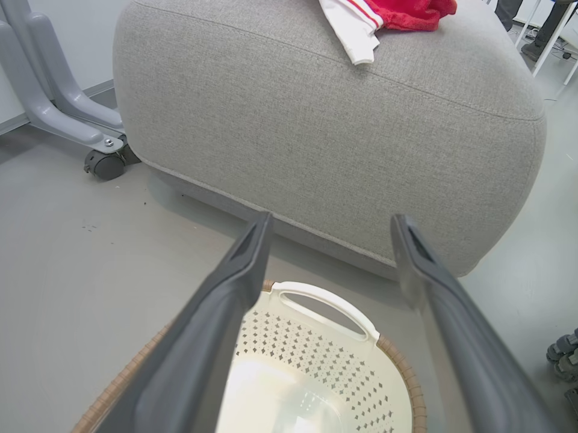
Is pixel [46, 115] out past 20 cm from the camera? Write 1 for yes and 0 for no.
1

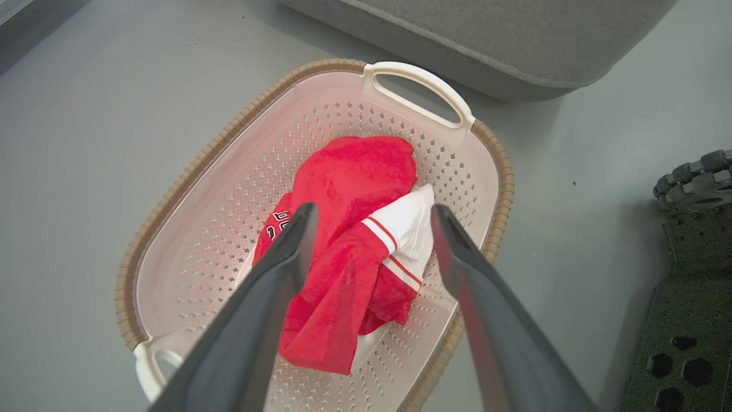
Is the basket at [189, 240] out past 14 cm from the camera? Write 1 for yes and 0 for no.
1

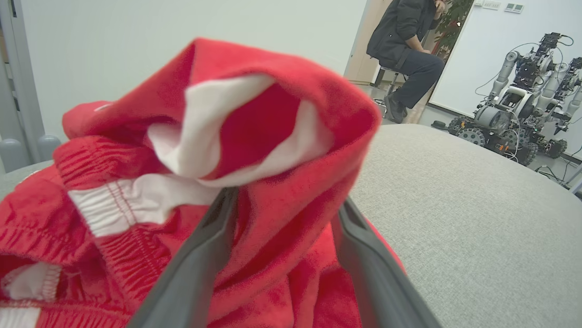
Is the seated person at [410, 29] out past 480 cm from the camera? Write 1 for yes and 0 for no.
0

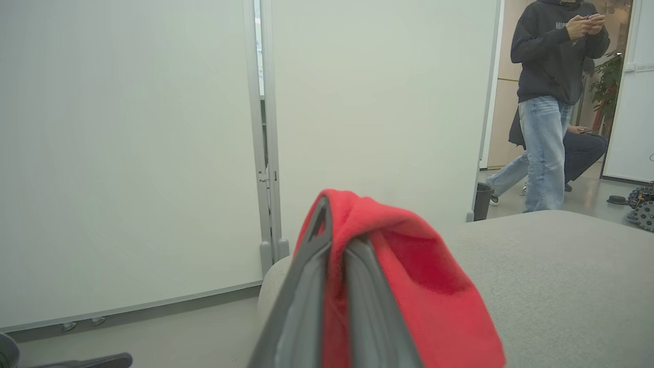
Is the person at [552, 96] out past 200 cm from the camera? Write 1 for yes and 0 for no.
0

